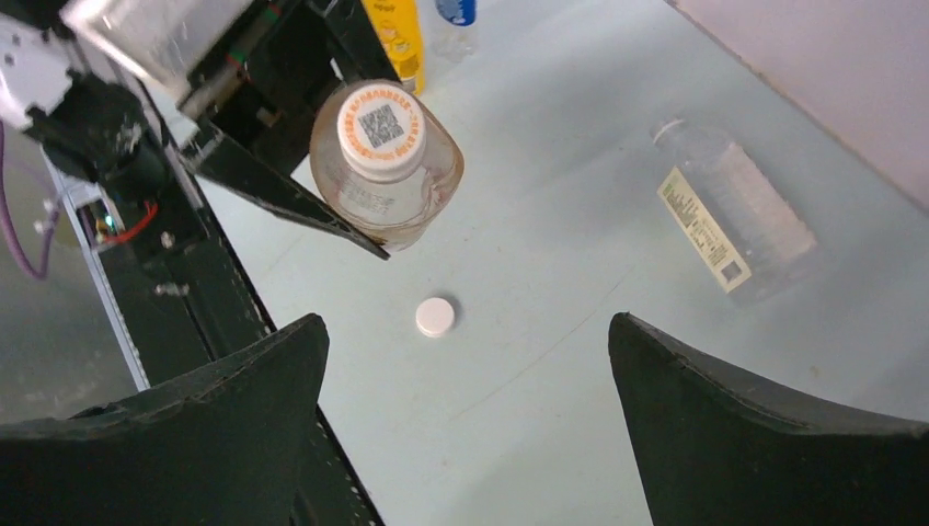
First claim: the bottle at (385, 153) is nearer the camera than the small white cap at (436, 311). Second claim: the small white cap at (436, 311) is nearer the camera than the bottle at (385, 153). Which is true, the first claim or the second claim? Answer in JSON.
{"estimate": "the first claim"}

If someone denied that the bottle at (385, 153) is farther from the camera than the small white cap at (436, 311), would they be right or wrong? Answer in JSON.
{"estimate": "right"}

